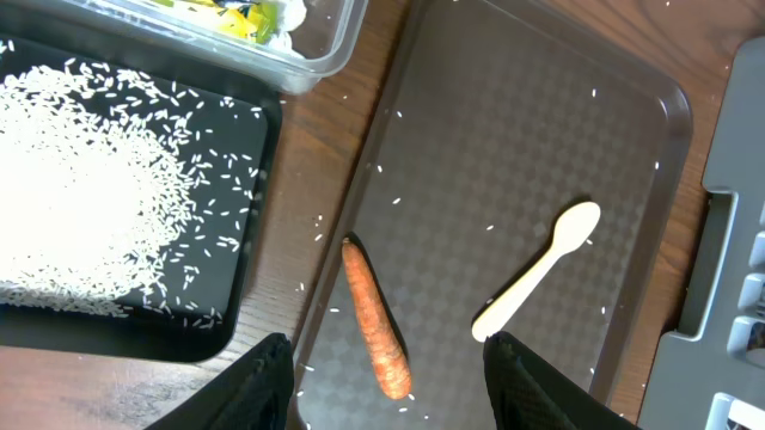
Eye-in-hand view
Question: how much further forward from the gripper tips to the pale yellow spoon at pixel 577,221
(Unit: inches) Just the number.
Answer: 9.7

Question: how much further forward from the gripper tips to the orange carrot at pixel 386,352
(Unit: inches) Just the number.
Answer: 5.7

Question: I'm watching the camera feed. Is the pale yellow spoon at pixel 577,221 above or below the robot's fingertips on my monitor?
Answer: above

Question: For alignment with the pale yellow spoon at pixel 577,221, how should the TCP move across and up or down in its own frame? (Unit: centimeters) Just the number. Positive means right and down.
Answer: [17.7, 8.9]

